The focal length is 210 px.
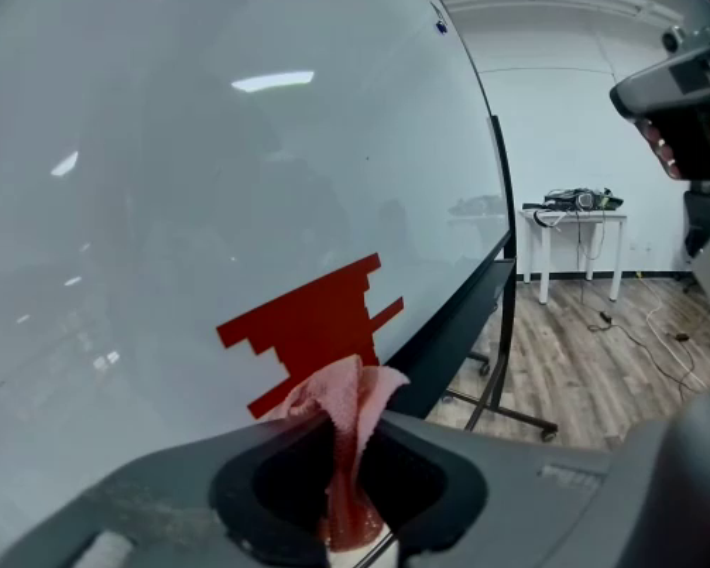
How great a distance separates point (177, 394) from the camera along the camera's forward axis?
0.217 feet

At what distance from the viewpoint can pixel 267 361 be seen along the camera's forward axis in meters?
0.094

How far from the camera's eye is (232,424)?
8.1cm

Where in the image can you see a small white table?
[545, 264]

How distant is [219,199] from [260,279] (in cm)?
4.0

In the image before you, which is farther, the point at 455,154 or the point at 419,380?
the point at 455,154

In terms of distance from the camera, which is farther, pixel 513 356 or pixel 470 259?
pixel 513 356

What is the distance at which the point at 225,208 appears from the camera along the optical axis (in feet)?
0.261

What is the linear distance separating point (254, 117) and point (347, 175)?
0.203 feet

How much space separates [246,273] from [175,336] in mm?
41

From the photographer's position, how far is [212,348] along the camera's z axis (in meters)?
0.078

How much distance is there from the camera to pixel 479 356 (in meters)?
1.103

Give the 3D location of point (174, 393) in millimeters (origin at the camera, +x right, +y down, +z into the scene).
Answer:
(-77, 46, 65)

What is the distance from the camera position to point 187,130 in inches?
2.52

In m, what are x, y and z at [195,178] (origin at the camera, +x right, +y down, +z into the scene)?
(-0.064, -0.045, 0.070)

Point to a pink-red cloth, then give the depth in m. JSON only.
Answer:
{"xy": [343, 416], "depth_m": 0.090}

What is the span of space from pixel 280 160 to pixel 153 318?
0.092 metres

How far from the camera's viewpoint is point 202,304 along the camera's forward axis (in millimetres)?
75

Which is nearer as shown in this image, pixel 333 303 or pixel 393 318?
pixel 333 303
